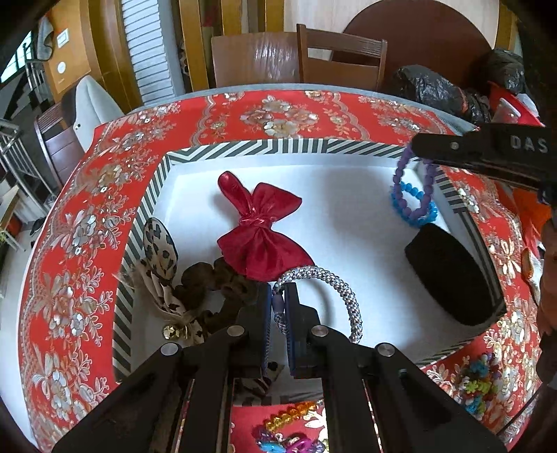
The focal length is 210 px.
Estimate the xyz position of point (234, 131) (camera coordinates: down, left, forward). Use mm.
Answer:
(-155, 68, 294)

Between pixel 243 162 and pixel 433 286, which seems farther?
pixel 243 162

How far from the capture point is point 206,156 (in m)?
0.219

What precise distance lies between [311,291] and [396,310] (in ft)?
0.247

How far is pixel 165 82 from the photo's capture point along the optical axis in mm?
713

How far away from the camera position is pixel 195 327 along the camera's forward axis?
0.124 meters

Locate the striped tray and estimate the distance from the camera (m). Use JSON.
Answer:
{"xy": [278, 145], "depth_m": 0.219}

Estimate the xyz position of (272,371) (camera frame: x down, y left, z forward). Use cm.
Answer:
(7.7, 0.4, 10.3)

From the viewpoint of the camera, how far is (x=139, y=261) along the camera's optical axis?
13.7 cm

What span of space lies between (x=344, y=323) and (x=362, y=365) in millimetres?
88

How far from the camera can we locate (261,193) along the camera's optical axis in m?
0.185

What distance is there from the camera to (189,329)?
124mm

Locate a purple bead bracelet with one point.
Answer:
(414, 195)

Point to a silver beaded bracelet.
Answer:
[334,289]

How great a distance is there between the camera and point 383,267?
172 mm

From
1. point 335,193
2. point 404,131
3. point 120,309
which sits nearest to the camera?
point 120,309

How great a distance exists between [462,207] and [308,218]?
18.4cm

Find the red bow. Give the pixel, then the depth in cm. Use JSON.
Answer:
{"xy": [261, 237], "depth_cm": 15.0}

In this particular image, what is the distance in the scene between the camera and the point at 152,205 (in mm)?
179

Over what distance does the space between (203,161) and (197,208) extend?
5.8 centimetres

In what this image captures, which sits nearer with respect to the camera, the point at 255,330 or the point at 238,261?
the point at 255,330
